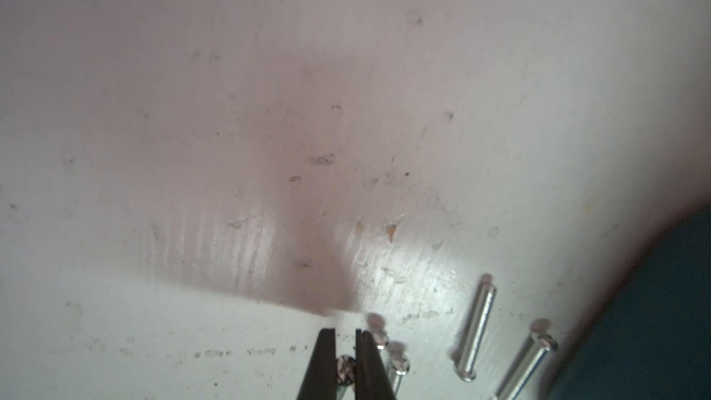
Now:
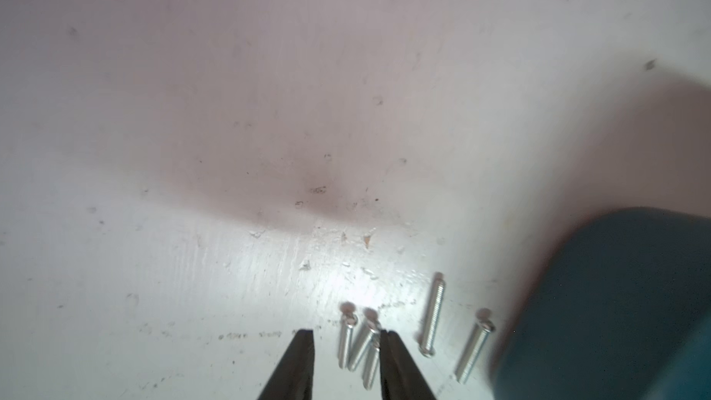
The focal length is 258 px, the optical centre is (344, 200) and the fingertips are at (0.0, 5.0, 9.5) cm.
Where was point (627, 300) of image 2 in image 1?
out of view
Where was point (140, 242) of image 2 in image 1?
[73, 235]
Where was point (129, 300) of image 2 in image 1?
[70, 310]
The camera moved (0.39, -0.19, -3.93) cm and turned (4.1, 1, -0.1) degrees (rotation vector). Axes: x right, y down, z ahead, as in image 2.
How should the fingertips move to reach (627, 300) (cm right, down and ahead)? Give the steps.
Match in image 1: out of view, so can't triangulate
Depth ≈ 10.3 cm
Right of the camera ≈ 11.4 cm
Down from the camera ≈ 3.8 cm
From the fingertips = (right, down, depth) − fingertips = (11.4, 3.8, 10.3) − (0.0, 5.0, 9.5) = (11.4, -1.2, 0.8) cm
Between the fingers? no
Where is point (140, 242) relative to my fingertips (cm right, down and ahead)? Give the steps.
Match in image 1: (73, 235)
Lens distortion: small
Corrected for the turn = (73, 235) rotated by (-4.1, -1, 0.1) degrees = (60, 254)
Shift in x = 60 − 140 = -80 px
Pixels from centre = 60 − 344 = -284 px
Depth = (focal length × move right − pixels from centre × move ahead) / shift = (258 × 0.39 − (-284) × (-3.93)) / (-80) = (100.62 − 1116.12) / (-80) = -1015.5 / (-80) = 12.7 cm
Right of the camera = (x − centre x) × depth / focal length = (140 − 344) × 12.7 / 258 = -10.0 cm
Down from the camera = (y − centre y) × depth / focal length = (242 − 200) × 12.7 / 258 = 2.1 cm
From the fingertips = (right, down, depth) − fingertips = (-10.0, 2.1, 12.7) − (0.0, 5.0, 9.5) = (-10.0, -2.9, 3.2) cm
Between the fingers? no
